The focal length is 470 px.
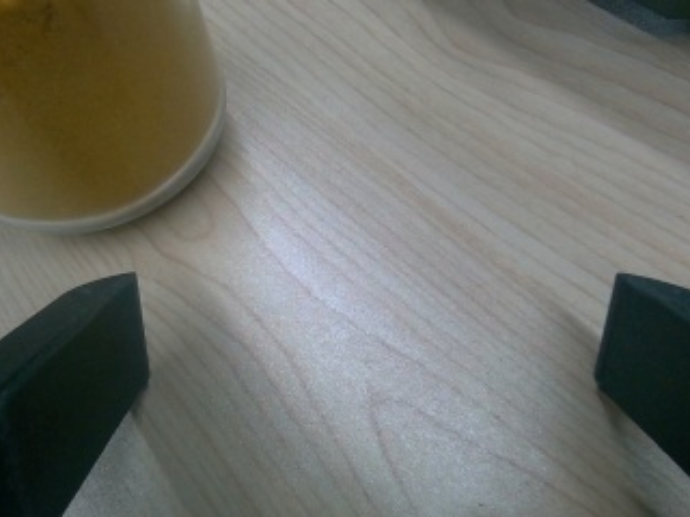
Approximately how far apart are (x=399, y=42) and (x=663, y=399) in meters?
0.101

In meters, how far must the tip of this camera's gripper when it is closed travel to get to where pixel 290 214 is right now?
0.027

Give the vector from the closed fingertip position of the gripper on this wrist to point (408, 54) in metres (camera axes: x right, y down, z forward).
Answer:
(0.011, -0.059, 0.008)

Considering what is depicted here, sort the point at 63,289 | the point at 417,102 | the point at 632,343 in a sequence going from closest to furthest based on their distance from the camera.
the point at 632,343 → the point at 63,289 → the point at 417,102

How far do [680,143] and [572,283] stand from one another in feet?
0.156

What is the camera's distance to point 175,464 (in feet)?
0.247

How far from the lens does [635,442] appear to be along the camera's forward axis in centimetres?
7.4

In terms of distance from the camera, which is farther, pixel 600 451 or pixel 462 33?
pixel 462 33

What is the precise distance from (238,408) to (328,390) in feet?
0.052

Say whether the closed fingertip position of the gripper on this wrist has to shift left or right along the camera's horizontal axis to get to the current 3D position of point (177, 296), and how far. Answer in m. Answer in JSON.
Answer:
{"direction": "left", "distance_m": 0.037}

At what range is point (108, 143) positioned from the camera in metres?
0.078

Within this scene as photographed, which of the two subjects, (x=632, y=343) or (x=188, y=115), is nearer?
(x=632, y=343)

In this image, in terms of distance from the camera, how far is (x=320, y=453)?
7.6 cm

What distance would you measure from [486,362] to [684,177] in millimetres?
63

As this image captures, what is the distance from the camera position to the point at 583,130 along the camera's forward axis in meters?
0.109

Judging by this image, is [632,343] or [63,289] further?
[63,289]

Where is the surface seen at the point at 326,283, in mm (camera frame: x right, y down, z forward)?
(-4, 5, 90)

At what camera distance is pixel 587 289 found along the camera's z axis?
0.296ft

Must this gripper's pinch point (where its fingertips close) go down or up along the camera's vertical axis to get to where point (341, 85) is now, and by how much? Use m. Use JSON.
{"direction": "up", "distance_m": 0.049}

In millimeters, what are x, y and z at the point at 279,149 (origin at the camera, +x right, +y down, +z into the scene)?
(-15, -25, 106)

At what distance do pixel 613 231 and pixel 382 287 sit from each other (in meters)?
0.049

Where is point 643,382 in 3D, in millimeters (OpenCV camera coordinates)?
(41, 17, 65)

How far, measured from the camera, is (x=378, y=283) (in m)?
0.090

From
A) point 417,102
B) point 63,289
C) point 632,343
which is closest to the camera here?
point 632,343

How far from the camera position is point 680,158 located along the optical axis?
106mm

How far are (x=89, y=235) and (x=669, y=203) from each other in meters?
0.120

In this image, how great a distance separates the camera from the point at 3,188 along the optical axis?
0.079m
